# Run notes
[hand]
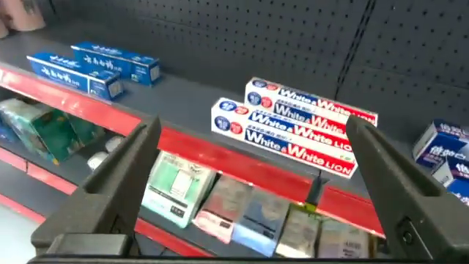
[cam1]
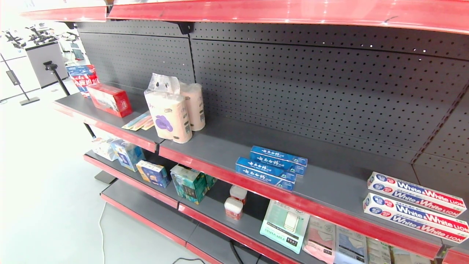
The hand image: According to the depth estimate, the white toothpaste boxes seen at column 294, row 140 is 0.33 metres from the camera.
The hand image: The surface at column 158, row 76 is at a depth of 0.49 metres.
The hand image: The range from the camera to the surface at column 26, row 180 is 1.19 metres.
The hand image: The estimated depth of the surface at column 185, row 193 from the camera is 0.70 metres.
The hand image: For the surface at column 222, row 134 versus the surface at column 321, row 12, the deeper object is the surface at column 321, row 12.
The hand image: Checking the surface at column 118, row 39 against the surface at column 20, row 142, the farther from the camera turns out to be the surface at column 20, row 142.
